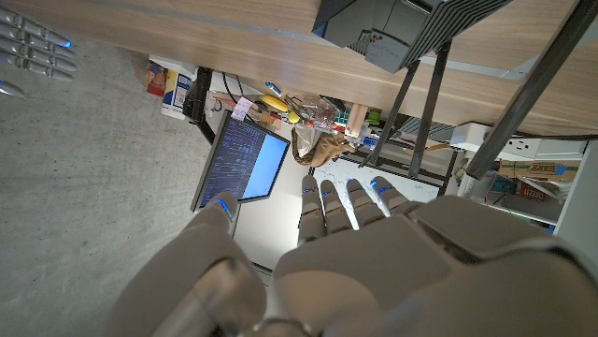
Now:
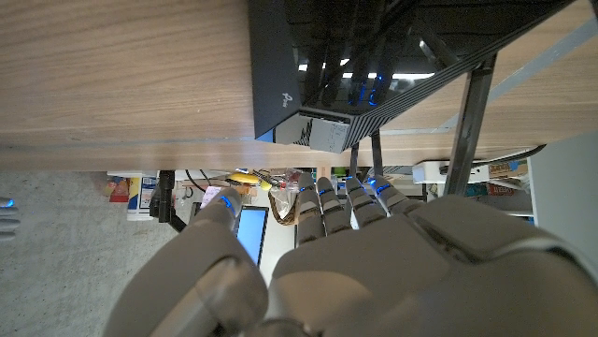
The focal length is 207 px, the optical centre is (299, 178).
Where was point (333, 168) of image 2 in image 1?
[368, 113]
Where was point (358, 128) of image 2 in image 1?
[431, 32]
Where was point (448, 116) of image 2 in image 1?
[532, 53]
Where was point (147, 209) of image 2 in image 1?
[180, 107]
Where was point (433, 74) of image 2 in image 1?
out of view
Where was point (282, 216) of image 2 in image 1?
[301, 155]
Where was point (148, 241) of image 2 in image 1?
[175, 141]
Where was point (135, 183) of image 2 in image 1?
[171, 79]
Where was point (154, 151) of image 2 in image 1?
[201, 34]
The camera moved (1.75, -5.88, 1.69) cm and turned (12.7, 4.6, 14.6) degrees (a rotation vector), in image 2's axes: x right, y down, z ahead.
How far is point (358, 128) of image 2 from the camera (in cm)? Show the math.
In image 1: (431, 32)
Lens distortion: small, but non-square pixels can throw off triangulation
Depth ≈ 20.3 cm
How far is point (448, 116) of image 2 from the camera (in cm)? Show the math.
In image 1: (532, 53)
Lens distortion: small, but non-square pixels can throw off triangulation
Depth ≈ 26.2 cm
